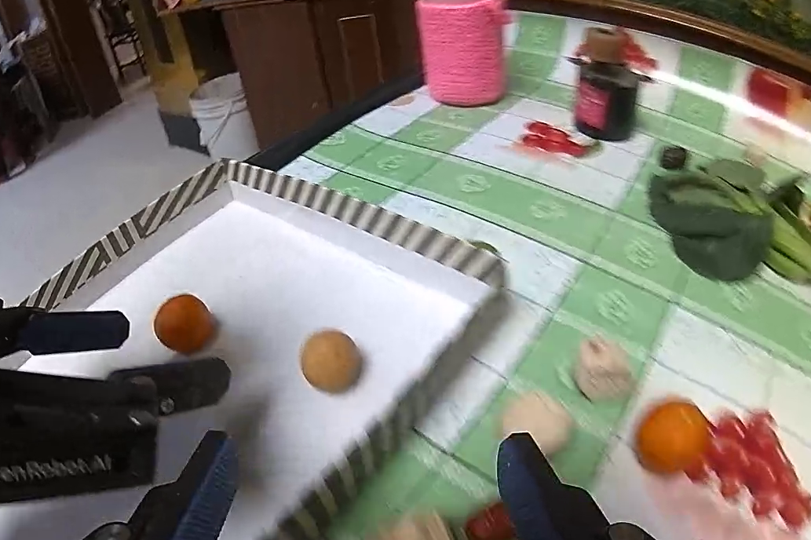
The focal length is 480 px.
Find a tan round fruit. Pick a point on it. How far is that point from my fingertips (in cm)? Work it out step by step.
Where the fingertips would meet: at (369, 447), depth ≈ 12.9 cm
Tan round fruit: at (328, 356), depth ≈ 20.4 cm
Forward = object depth − fingertip depth = 20.4 − 12.9 = 7.5 cm
Right of the fingertips ≈ -1.7 cm
Down from the fingertips ≈ -1.9 cm
Distance = √(forward² + right² + down²) = √(7.5² + (-1.7)² + (-1.9)²) = 7.9 cm
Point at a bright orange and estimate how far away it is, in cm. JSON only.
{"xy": [673, 434], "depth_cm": 15.4}
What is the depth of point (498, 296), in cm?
20.8
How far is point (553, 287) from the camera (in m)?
0.246
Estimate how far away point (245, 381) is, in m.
0.228
